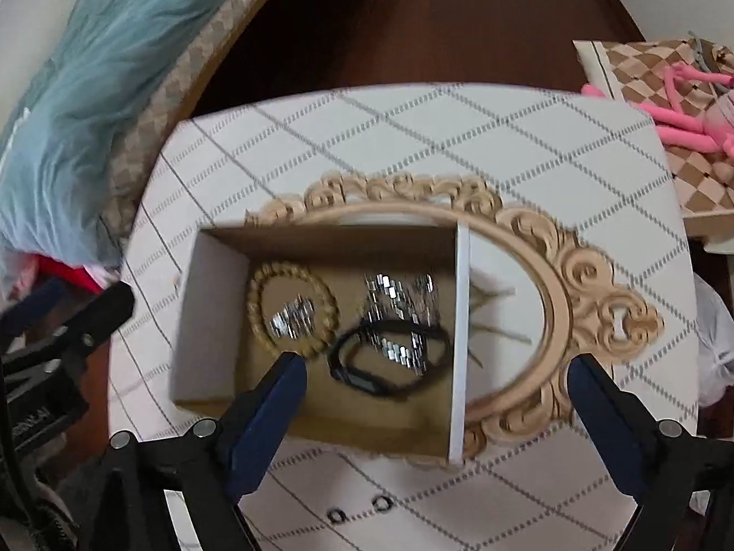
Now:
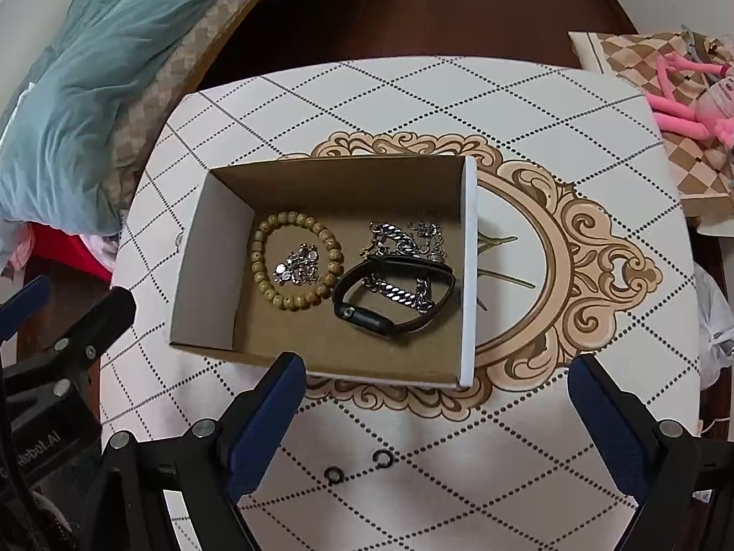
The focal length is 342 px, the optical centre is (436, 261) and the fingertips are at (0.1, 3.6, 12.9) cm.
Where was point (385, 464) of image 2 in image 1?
[384, 508]
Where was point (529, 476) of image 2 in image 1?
[522, 520]
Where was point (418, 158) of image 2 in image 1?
[411, 224]
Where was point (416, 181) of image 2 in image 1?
[410, 241]
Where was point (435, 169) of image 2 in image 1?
[428, 234]
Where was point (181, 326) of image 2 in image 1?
[183, 374]
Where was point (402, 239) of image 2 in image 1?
[398, 297]
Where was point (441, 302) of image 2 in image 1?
[436, 361]
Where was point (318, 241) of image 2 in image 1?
[313, 293]
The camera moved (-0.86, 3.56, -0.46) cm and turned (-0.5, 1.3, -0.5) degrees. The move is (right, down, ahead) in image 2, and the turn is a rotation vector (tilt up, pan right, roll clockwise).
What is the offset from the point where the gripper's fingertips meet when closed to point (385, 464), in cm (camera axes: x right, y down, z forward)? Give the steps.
Match in image 1: (384, 508)
Lens distortion: too large to triangulate
Estimated depth ≈ 19.5 cm
Right of the camera ≈ -3.3 cm
Down from the camera ≈ 13.3 cm
From the fingertips = (right, down, depth) − fingertips = (-3.3, 13.3, 19.5) − (0.1, 3.6, 12.9) = (-3.4, 9.7, 6.6) cm
Is that point where the fingertips would close? no
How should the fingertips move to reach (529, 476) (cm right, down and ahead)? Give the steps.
Match in image 1: (522, 520)
Lens distortion: too large to triangulate
Estimated depth ≈ 18.8 cm
Right of the camera ≈ 6.2 cm
Down from the camera ≈ 14.3 cm
From the fingertips = (right, down, depth) − fingertips = (6.2, 14.3, 18.8) − (0.1, 3.6, 12.9) = (6.1, 10.7, 5.9) cm
Is that point where the fingertips would close? no
